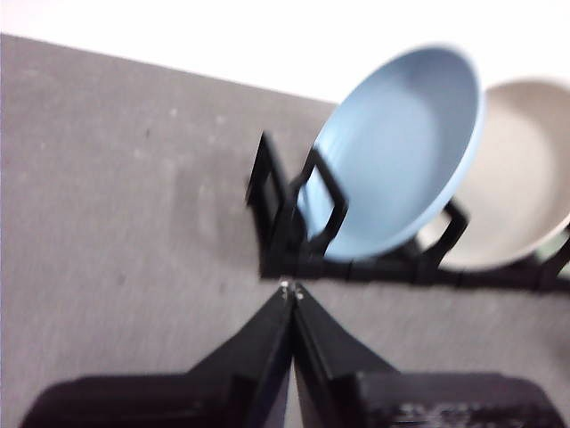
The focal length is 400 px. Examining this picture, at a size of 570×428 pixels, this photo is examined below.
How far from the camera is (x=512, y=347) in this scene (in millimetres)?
352

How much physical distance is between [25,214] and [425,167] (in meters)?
0.33

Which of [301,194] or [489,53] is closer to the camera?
[301,194]

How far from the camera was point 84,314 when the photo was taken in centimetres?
26.1

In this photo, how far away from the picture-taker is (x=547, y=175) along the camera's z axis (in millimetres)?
368

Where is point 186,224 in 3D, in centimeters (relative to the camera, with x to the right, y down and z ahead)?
(-9.5, 0.9, 36.6)

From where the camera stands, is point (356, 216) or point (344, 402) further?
point (356, 216)

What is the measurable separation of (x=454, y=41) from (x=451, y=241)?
59.9cm

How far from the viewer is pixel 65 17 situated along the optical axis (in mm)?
651

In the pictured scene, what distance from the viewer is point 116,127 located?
481 mm

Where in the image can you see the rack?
[294, 240]

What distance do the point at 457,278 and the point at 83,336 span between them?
1.047 ft

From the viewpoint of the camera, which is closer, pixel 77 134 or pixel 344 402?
pixel 344 402

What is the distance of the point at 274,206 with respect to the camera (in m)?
0.35

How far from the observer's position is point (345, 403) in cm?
6.2

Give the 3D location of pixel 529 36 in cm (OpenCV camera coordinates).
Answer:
(49.1, -36.9, 83.8)

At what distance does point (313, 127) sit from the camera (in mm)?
672

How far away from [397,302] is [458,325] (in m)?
0.06
